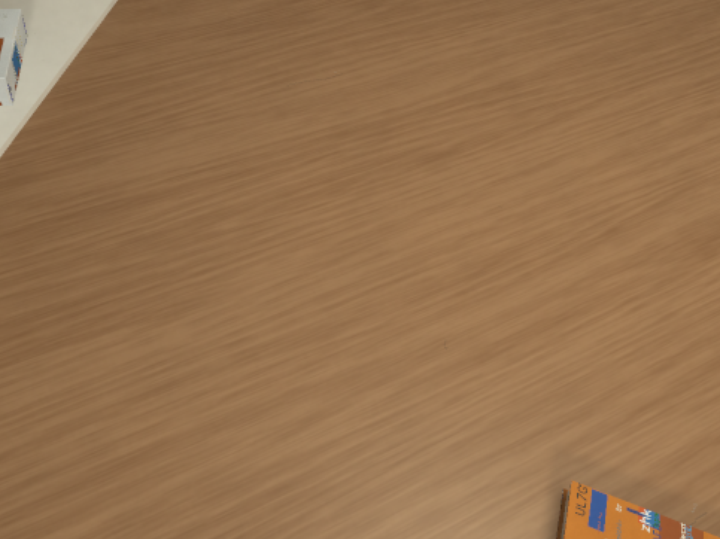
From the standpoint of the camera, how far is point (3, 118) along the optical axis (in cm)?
50.2

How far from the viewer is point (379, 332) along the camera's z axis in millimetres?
453

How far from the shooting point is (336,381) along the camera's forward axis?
1.408ft

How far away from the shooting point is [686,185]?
572 mm

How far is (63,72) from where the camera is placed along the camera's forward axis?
547 millimetres

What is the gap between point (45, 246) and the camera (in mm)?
451

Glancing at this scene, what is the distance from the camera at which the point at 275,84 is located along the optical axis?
0.575m

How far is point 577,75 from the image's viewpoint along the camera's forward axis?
0.636 metres

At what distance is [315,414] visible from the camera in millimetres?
415
